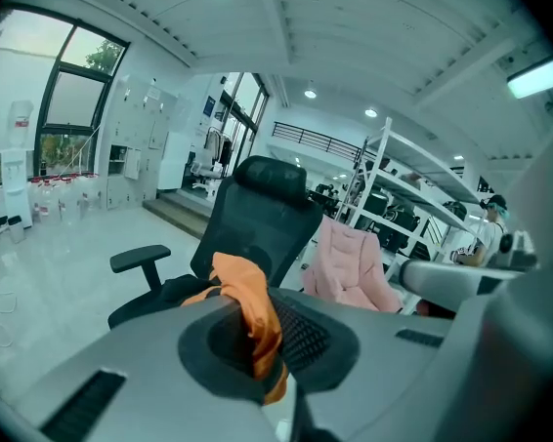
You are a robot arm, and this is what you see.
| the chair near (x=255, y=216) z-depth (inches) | 26 |
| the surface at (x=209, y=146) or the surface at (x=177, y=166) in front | surface at (x=177, y=166) |
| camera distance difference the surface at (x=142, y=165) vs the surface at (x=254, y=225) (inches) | 37 |
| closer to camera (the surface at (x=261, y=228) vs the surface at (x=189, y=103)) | surface at (x=261, y=228) |
